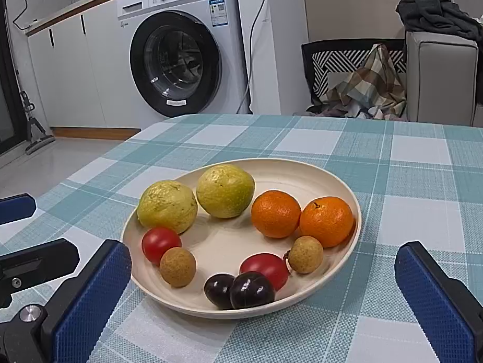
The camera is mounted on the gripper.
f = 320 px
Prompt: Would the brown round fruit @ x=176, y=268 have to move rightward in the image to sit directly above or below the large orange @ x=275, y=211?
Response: yes

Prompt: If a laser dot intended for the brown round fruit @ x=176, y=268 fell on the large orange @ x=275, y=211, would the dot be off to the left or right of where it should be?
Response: right

